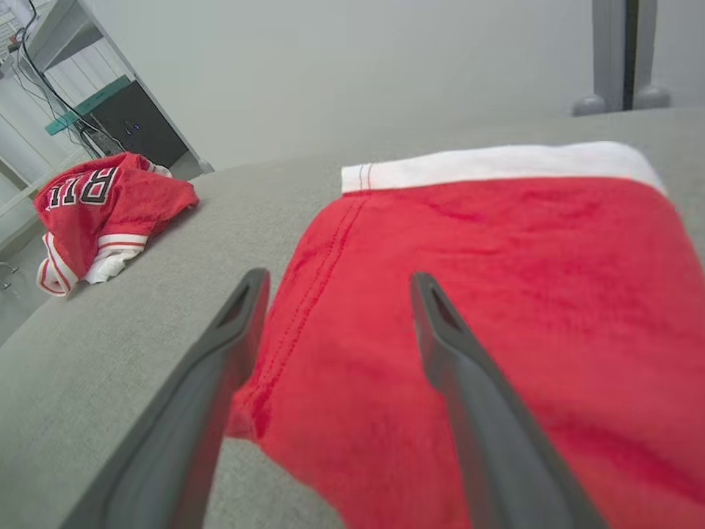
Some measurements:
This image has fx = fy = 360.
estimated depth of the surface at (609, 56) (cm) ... 44
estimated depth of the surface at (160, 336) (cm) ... 26
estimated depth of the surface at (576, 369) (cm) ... 10
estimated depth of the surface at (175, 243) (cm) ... 37
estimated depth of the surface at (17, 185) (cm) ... 233
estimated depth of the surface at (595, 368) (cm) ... 10
